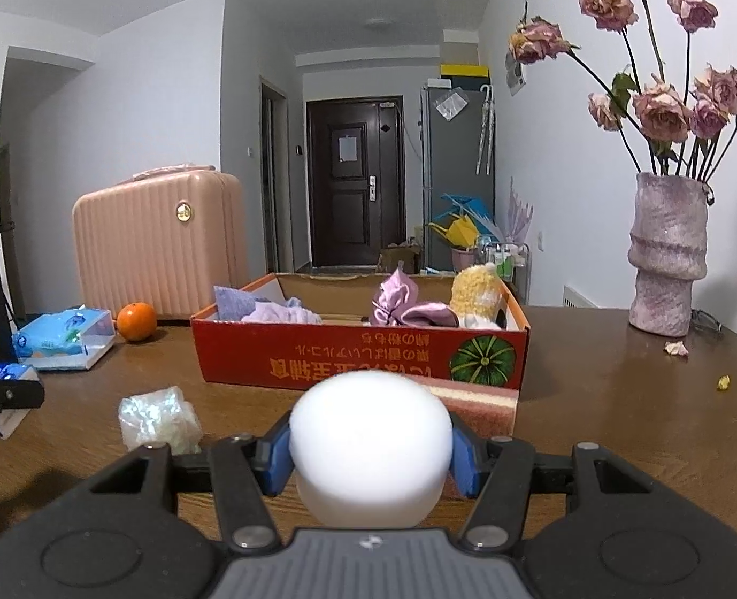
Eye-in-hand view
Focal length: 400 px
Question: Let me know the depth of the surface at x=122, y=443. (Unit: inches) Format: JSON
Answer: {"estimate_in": 11.1}

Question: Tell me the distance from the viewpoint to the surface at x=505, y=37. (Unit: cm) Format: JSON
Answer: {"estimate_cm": 212.6}

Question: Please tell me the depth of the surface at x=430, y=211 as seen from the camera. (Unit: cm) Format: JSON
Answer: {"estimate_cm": 306.0}

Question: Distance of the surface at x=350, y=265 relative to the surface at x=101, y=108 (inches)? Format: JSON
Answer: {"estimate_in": 137.0}

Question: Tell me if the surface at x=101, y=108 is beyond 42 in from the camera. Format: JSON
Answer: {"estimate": true}

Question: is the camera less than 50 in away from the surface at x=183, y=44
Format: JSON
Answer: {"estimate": false}

